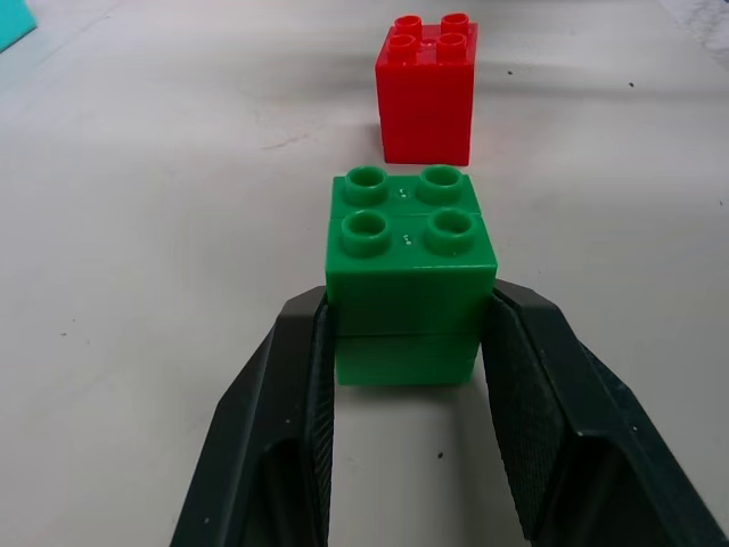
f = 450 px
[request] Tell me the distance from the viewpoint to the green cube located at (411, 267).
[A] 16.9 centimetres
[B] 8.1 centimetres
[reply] B
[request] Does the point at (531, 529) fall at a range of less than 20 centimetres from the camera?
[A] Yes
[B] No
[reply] A
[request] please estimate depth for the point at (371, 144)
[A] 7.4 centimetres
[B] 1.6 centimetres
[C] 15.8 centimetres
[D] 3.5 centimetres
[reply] C
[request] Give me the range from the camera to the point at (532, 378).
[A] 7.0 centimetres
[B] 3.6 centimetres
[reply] A
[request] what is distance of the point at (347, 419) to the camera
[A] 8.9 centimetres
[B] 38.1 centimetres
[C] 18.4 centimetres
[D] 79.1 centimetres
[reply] A
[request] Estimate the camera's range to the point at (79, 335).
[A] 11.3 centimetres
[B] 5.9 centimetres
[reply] A
